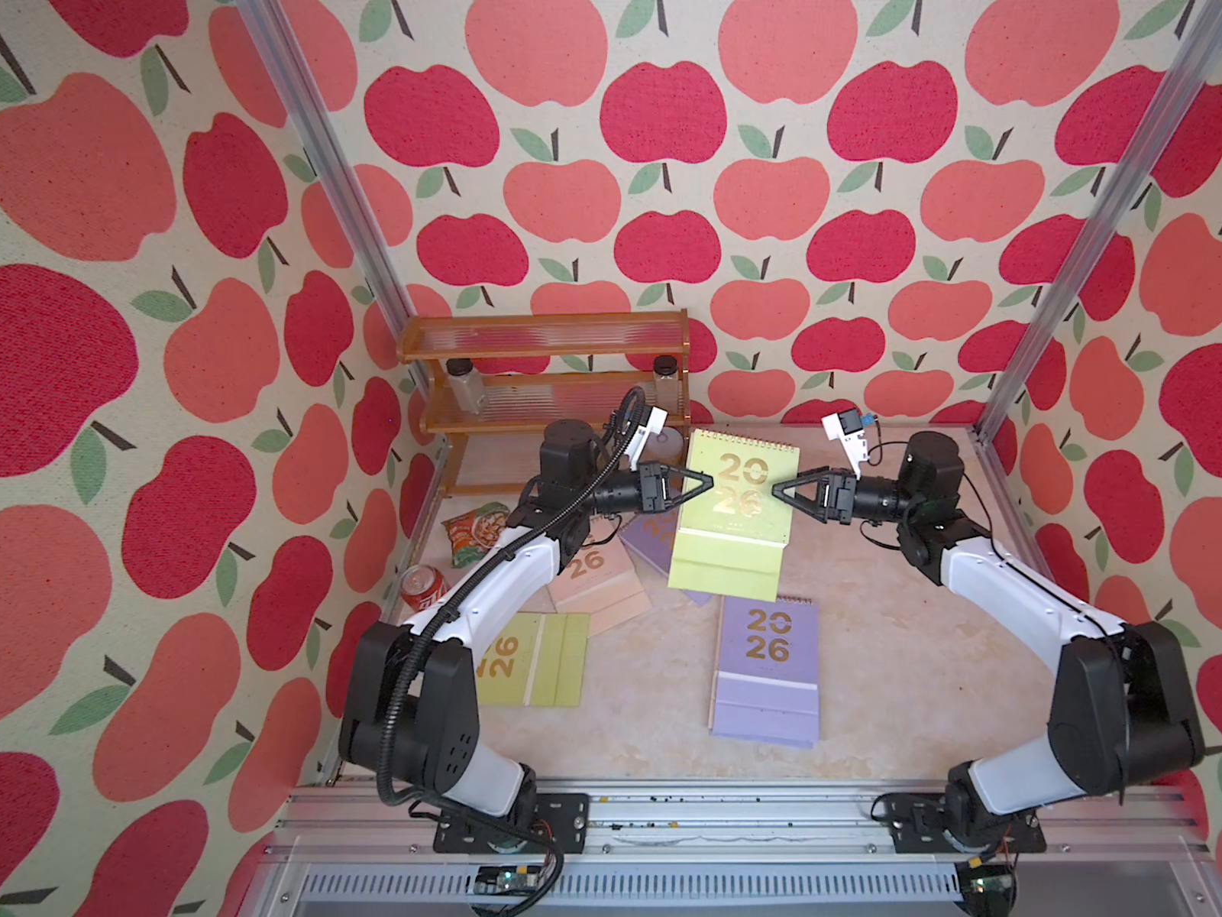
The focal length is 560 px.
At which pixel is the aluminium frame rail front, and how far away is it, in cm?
(796, 853), 74.4 cm
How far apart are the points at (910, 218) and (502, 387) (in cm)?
84.1
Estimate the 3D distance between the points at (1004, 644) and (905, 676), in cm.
18.4
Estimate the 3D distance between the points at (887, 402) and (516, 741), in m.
0.971
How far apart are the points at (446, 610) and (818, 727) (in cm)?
56.7
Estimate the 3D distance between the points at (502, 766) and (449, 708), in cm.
23.9
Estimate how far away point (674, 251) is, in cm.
97.3
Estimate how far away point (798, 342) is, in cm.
111.9
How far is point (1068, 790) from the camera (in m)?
0.510
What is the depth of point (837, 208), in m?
0.933
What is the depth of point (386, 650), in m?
0.447
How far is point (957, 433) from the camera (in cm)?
122.2
